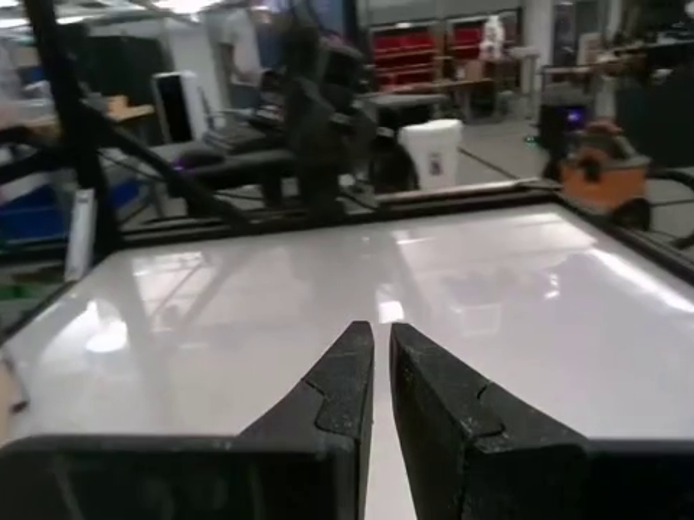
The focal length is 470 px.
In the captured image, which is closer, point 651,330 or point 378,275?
point 651,330

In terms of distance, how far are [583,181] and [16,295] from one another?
101.68 inches

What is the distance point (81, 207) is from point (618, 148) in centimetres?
264.1

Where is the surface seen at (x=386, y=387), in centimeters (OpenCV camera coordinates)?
(3.0, 9.9, 36.0)

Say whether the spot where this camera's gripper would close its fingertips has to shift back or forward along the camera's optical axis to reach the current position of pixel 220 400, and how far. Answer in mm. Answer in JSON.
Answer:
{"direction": "forward", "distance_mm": 257}

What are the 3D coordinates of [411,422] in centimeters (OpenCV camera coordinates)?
(1.2, 3.0, 8.6)

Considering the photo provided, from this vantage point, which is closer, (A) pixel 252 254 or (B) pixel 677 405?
(B) pixel 677 405

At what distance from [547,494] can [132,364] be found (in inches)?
17.84

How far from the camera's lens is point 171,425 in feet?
1.130

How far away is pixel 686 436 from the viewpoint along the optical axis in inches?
11.10

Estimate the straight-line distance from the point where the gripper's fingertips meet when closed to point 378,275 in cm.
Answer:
45.8

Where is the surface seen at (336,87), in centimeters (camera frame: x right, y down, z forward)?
(-1.4, -21.5, 58.2)

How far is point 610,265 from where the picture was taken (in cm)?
51.5

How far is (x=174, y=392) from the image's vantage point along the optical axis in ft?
1.260

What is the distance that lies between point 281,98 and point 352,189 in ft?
0.881

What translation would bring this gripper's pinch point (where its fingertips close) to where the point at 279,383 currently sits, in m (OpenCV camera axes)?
(-0.063, 0.082, 0.270)

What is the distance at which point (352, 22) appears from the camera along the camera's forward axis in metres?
0.959

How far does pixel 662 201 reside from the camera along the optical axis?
285.0 centimetres

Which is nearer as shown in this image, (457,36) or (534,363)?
(534,363)

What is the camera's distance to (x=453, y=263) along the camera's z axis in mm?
574

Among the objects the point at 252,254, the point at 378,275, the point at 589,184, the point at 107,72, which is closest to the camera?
the point at 378,275

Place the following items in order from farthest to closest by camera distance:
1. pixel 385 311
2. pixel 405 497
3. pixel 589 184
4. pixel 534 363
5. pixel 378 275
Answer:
pixel 589 184 > pixel 378 275 > pixel 385 311 > pixel 534 363 > pixel 405 497

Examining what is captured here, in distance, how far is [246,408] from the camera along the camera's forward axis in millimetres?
353

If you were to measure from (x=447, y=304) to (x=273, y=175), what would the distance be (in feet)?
2.349

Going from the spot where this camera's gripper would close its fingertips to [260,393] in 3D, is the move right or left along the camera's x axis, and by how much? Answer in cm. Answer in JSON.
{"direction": "left", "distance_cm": 7.7}

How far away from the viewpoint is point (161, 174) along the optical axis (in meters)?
0.770

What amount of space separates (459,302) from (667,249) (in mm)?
251
